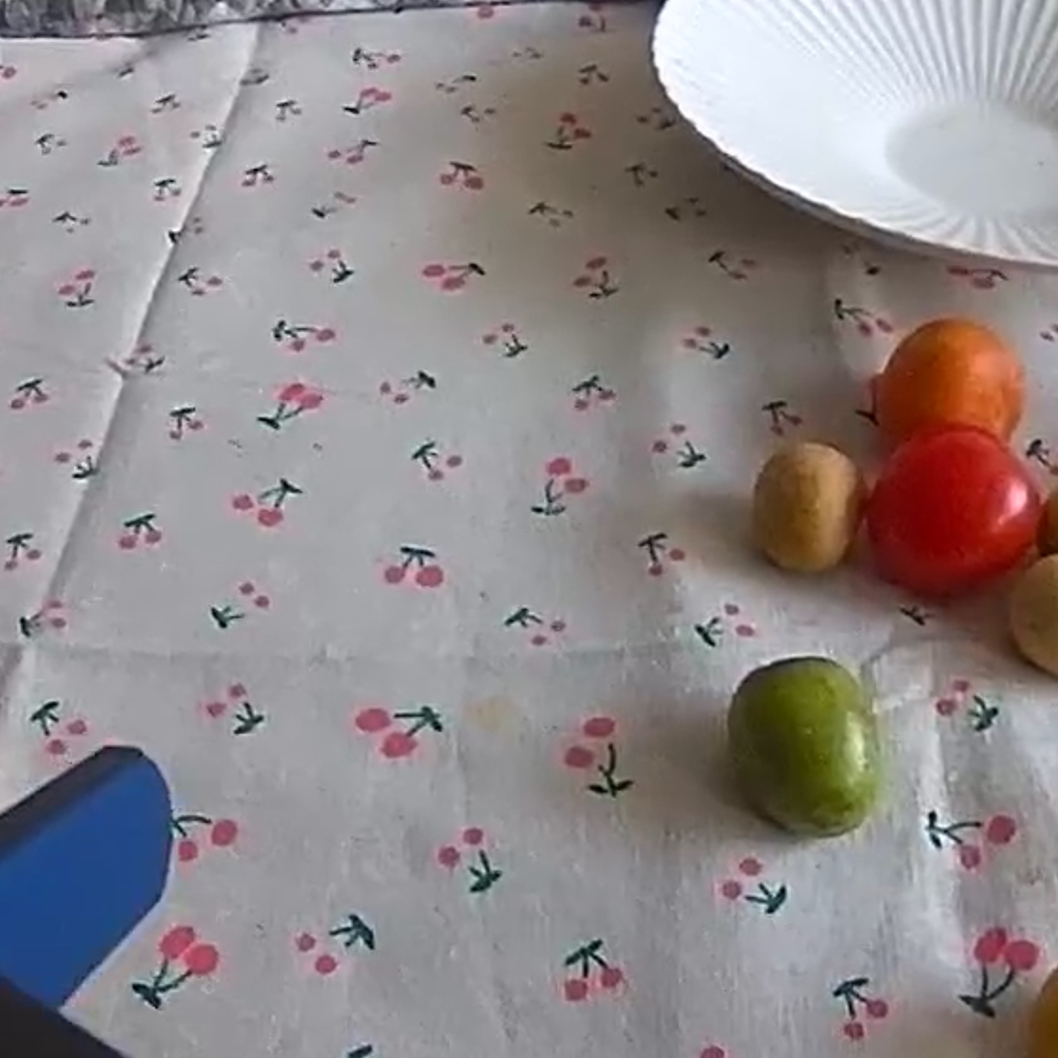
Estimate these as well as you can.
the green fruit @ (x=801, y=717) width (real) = 2.8 centimetres.
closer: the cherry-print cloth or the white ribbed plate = The cherry-print cloth.
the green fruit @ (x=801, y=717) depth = 25.9 centimetres.
